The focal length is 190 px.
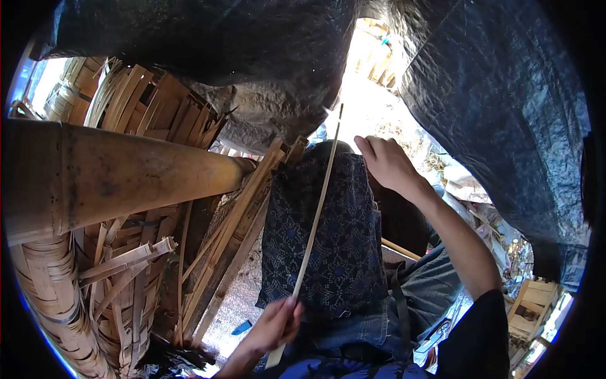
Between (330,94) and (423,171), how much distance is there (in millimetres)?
904

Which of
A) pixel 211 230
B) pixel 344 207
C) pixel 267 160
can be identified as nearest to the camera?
pixel 344 207

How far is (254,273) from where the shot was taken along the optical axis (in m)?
0.469

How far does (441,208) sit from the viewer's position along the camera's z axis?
0.771 feet

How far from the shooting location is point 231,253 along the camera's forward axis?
17.82 inches

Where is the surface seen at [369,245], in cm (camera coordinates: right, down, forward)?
(13.7, 12.6, 35.0)

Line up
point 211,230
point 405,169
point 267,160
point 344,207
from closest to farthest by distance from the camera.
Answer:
point 405,169 < point 344,207 < point 267,160 < point 211,230

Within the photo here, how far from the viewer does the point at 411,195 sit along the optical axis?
26.8 centimetres

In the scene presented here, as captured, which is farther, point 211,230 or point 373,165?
point 211,230

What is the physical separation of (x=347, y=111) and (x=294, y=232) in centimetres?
86.3

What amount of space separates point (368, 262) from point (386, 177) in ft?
0.556

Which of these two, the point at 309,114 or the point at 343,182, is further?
the point at 309,114

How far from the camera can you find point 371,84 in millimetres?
1010

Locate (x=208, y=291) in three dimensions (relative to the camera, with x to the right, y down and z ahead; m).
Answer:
(-0.268, 0.323, 0.456)

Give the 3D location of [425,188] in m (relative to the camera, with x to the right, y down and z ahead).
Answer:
(0.196, 0.011, 0.257)

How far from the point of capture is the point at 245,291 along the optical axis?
46.9 centimetres

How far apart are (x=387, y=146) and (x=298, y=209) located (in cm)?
19.3

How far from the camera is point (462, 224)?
21.3 cm

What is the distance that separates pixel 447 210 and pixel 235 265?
1.602ft

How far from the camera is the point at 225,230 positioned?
0.450m

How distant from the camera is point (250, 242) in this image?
456 millimetres

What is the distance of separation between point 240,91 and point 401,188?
1.790 ft
